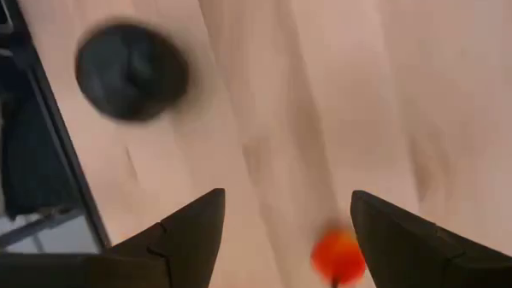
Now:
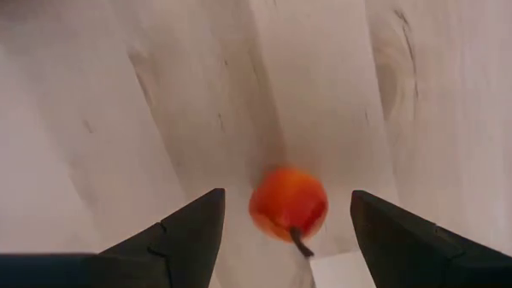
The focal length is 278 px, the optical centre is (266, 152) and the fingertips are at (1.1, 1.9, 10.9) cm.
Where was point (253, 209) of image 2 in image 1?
[312, 258]
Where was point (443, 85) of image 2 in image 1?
[473, 181]
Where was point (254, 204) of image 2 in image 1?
[313, 255]
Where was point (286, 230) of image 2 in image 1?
[331, 277]
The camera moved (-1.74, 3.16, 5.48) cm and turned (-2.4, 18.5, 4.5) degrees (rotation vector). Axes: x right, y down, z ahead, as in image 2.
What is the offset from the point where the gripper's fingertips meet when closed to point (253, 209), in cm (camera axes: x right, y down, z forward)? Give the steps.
Same point in image 1: (312, 258)
Lens distortion: small
Without the rotation = (312, 258) rotated by (2.4, -18.5, -4.5) degrees = (229, 244)
Shift in y = 244 − 209 = 35 px
Pixels from centre = 244 − 152 = 92 px
Depth = (focal length × move down − pixels from centre × move ahead) / shift = (278 × 3.16 − 92 × 5.48) / 35 = (878.48 − 504.16) / 35 = 374.32 / 35 = 10.7 cm
Right of the camera = (x − centre x) × depth / focal length = (253 − 266) × 10.7 / 278 = -0.5 cm
Down from the camera = (y − centre y) × depth / focal length = (209 − 152) × 10.7 / 278 = 2.2 cm
From the fingertips = (right, down, depth) − fingertips = (-0.5, 2.2, 10.7) − (1.1, 1.9, 10.9) = (-1.6, 0.3, -0.2) cm
Between the fingers? yes
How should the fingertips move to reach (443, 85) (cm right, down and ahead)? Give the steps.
Same point in image 1: (473, 181)
Lens distortion: small
Without the rotation = (473, 181) rotated by (2.4, -18.5, -4.5) degrees = (358, 155)
Shift in x = 358 − 443 = -85 px
Pixels from centre = 358 − 266 = 92 px
Depth = (focal length × move right − pixels from centre × move ahead) / shift = (278 × (-1.74) − 92 × 5.48) / (-85) = (-483.72 − 504.16) / (-85) = -987.88 / (-85) = 11.6 cm
Right of the camera = (x − centre x) × depth / focal length = (443 − 266) × 11.6 / 278 = 7.4 cm
Down from the camera = (y − centre y) × depth / focal length = (85 − 152) × 11.6 / 278 = -2.8 cm
From the fingertips = (right, down, depth) − fingertips = (7.4, -2.8, 11.6) − (1.1, 1.9, 10.9) = (6.3, -4.7, 0.7) cm
Between the fingers? no
